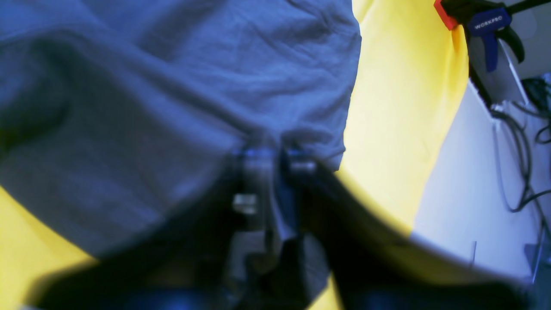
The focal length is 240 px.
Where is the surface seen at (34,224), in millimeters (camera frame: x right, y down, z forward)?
(-138, 40, 133)

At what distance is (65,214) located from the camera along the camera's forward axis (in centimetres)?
13.1

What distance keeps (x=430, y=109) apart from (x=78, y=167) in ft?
1.419

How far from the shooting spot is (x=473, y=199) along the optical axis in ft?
1.393

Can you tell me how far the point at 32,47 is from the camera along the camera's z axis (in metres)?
0.125

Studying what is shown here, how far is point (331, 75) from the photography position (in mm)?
256

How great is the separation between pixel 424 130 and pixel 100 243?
0.401 metres

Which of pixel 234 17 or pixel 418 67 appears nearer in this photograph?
pixel 234 17

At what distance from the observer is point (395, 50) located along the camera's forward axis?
12.93 inches

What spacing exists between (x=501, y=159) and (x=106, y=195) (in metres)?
0.691

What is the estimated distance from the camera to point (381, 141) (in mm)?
302

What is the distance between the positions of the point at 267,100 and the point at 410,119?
242mm

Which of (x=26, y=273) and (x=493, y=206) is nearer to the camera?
(x=26, y=273)

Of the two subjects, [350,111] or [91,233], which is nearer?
[91,233]

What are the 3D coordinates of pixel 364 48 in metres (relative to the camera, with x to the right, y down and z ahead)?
(0.110, -0.135, 0.295)

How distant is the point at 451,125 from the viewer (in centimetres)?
39.9

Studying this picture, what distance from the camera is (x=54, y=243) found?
13.2cm

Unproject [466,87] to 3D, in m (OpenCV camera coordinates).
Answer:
(0.356, -0.127, 0.437)

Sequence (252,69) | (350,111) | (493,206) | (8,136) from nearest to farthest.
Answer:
(8,136), (252,69), (350,111), (493,206)

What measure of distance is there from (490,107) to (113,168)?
2.162ft

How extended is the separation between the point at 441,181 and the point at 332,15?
0.303 m

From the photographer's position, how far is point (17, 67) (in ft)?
0.399

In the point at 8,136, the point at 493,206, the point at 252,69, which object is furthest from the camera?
the point at 493,206
